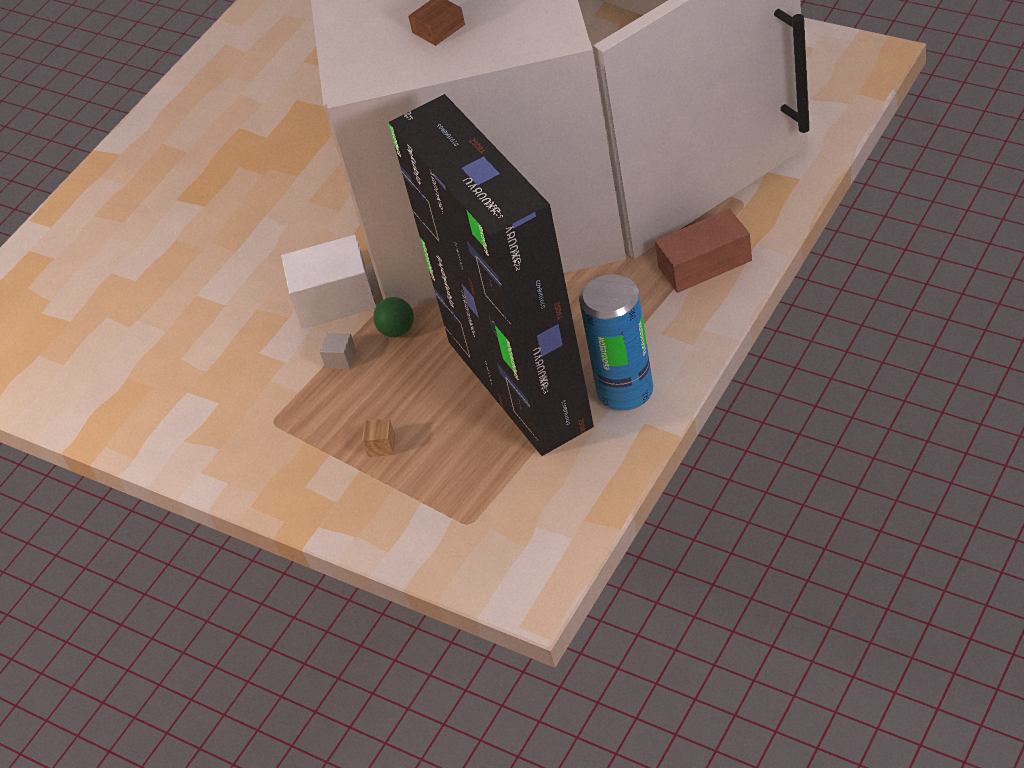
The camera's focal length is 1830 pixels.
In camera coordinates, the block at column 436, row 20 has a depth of 5.4 feet.
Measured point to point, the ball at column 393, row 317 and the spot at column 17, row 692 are 3.1 feet apart.
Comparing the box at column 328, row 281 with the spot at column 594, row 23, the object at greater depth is the spot at column 594, row 23.
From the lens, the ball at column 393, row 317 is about 5.8 feet away.
